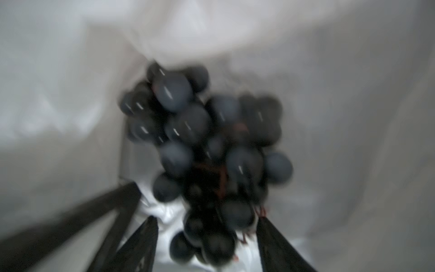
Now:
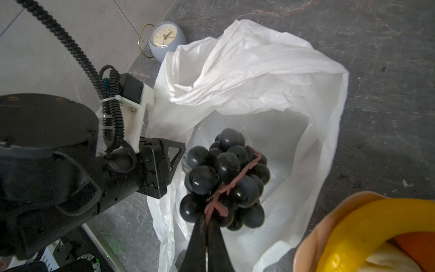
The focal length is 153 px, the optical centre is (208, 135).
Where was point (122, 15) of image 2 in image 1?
out of view
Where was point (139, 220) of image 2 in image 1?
out of view
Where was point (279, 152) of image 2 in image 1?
[336, 129]
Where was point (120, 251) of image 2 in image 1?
out of view
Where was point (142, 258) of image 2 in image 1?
out of view
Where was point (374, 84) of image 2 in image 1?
out of view
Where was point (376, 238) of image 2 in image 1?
out of view
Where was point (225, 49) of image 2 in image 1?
out of view
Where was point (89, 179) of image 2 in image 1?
moved
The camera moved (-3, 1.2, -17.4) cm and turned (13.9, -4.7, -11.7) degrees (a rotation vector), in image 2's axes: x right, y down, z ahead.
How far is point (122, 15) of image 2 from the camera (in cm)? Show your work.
Same point in image 1: out of view, so can't triangulate
Depth by eye ≈ 42.6 cm
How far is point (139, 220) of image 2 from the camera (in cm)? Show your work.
Same point in image 1: out of view, so can't triangulate
Depth by eye ≈ 30.3 cm
